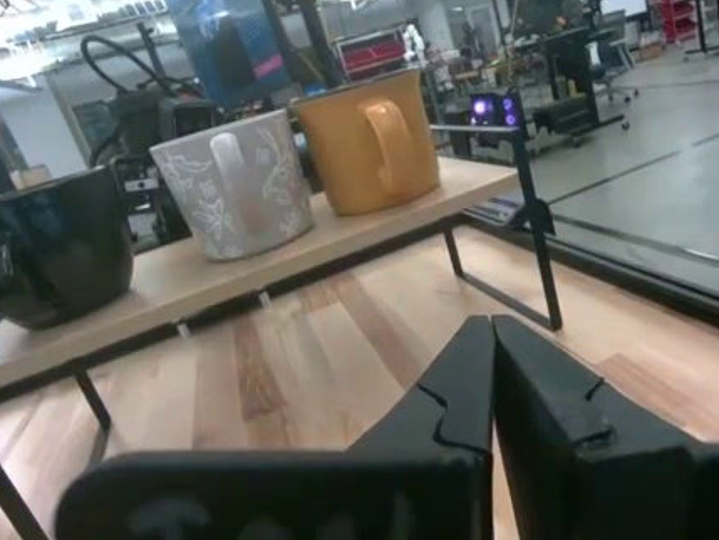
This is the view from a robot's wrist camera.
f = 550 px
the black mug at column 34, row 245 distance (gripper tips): 32.6 centimeters
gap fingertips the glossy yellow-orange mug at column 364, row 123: 30.7 centimeters
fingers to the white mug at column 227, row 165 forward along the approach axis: 23.3 centimeters
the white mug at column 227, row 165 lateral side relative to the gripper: left
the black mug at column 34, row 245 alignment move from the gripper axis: 24.9 centimeters to the left / 6.0 centimeters down
